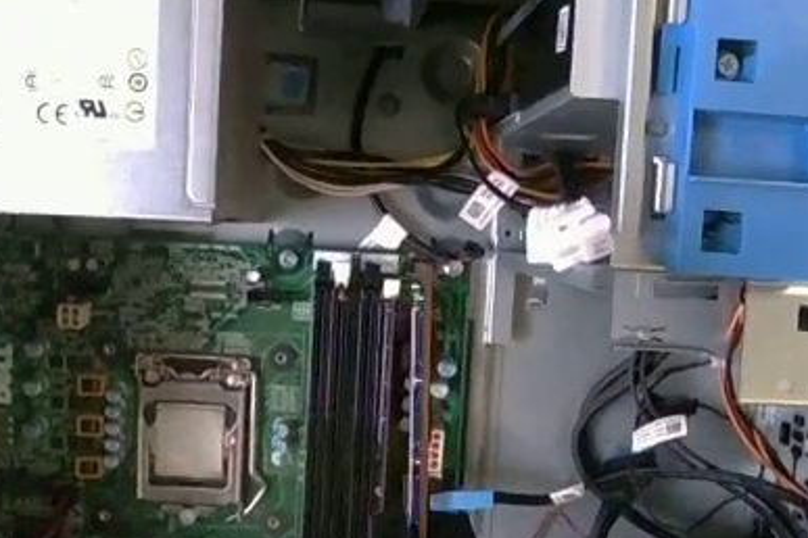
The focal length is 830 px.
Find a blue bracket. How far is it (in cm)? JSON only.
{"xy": [744, 105], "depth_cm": 20.7}
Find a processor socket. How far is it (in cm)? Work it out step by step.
Location: (197, 397)
Endpoints: (195, 355), (195, 505)
Size in the image = 505 - 355 = 150 px
True size ≈ 6.7 cm
Depth = focal length × true size / size in the image = 830 × 6.7 / 150 = 37.1 cm
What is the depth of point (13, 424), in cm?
36.4
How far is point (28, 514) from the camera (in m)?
0.37
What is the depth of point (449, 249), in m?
0.37
